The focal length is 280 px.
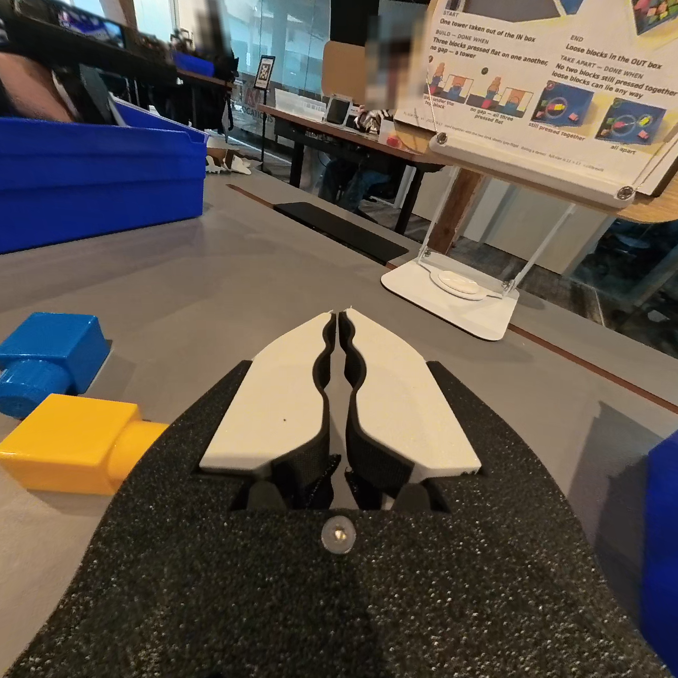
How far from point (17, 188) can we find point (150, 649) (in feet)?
1.166

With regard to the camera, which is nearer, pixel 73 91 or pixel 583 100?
pixel 73 91

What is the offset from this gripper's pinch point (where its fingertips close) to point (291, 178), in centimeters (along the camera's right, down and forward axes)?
(-39.9, -133.2, 223.4)

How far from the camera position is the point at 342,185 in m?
2.135

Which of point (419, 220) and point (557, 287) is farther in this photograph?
point (419, 220)

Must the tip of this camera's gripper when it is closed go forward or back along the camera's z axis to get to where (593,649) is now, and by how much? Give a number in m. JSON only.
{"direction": "back", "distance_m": 0.105}

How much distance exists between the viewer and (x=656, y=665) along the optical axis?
0.127 feet

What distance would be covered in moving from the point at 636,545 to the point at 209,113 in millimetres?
4015

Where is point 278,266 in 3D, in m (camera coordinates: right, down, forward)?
(-0.075, -0.089, 0.351)

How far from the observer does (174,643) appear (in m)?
0.038

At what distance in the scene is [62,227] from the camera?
0.910 ft

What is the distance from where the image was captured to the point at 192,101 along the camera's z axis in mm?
2664

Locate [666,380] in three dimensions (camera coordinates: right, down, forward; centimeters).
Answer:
(40.8, 5.2, 35.5)

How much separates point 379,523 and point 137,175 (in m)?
0.404

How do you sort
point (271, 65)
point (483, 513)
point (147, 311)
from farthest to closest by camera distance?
1. point (271, 65)
2. point (147, 311)
3. point (483, 513)

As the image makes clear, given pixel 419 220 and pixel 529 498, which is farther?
pixel 419 220

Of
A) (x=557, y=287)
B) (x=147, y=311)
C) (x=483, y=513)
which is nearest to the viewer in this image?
(x=483, y=513)

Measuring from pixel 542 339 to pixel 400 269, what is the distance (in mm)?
209

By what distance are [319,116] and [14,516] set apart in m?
2.477

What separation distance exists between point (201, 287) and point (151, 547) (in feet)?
0.880

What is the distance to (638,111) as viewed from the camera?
0.274 meters

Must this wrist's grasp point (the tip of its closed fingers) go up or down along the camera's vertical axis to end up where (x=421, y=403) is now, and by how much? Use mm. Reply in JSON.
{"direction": "down", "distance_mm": 29}

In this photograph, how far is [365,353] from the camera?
0.096 metres

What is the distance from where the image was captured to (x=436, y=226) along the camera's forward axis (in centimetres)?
238.5

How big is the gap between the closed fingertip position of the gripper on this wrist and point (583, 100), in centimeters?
36.5

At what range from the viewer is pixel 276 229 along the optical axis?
0.446 meters

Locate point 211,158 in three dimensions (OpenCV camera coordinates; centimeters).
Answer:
(-26.3, -37.3, 58.7)
